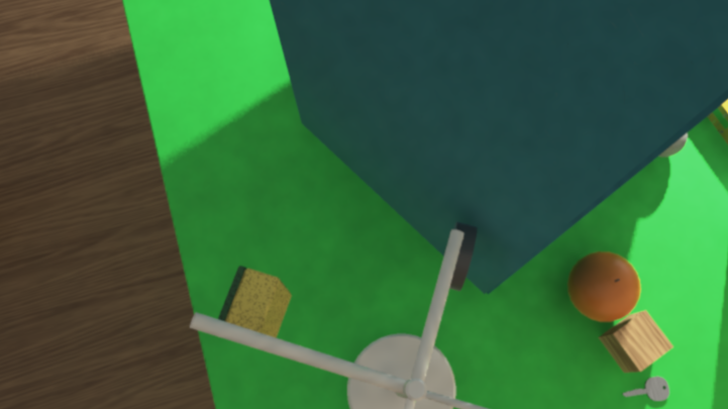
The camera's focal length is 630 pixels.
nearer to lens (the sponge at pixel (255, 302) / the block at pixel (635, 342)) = sponge
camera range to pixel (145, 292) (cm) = 169.5
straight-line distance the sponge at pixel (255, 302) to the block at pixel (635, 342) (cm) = 44.0
